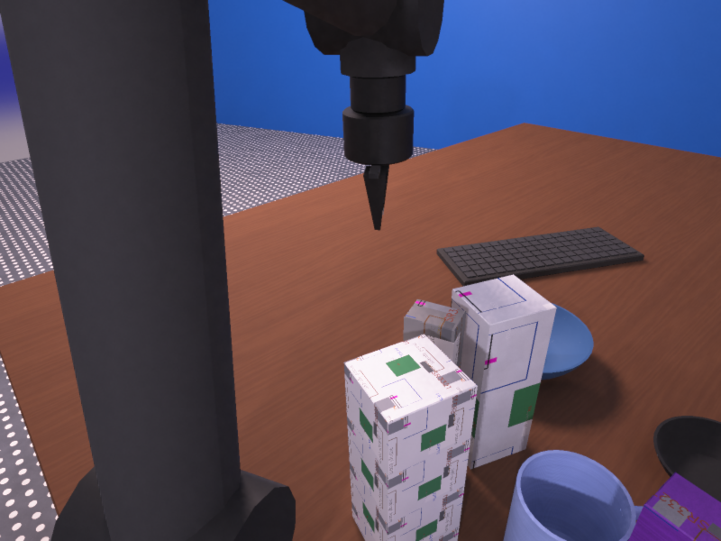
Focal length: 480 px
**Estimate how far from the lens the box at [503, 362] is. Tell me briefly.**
Roughly 44.5 centimeters from the viewpoint.

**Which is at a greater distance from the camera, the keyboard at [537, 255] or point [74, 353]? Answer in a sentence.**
It's the keyboard at [537, 255].

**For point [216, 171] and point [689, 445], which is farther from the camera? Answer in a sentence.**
Point [689, 445] sits farther back.

